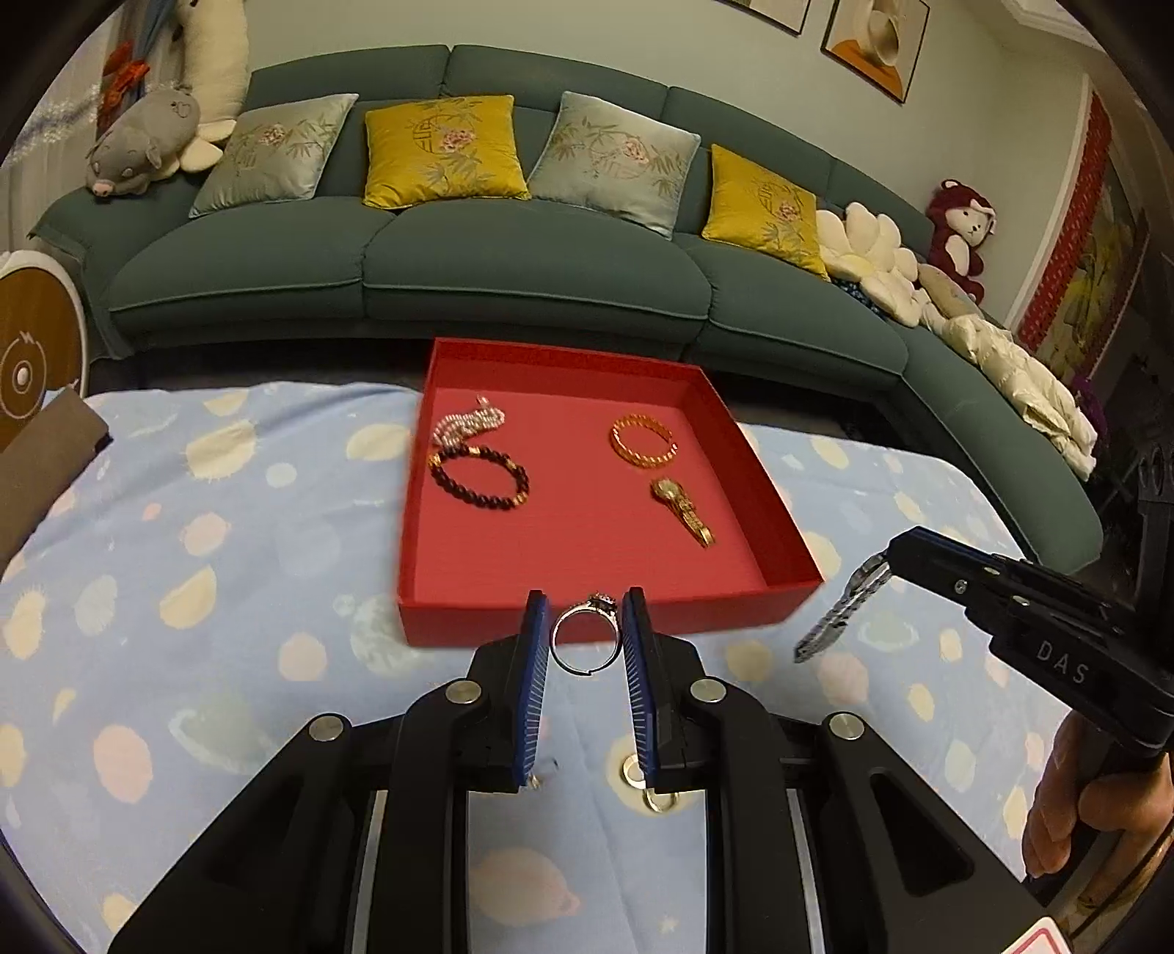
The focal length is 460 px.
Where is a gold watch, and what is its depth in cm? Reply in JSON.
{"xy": [683, 507], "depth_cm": 32.7}
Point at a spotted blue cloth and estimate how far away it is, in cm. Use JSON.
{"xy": [221, 588], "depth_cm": 19.2}
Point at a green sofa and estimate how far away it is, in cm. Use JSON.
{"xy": [514, 272], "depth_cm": 76.4}
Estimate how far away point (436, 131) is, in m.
0.831
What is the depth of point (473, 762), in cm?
6.1
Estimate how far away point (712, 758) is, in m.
0.062
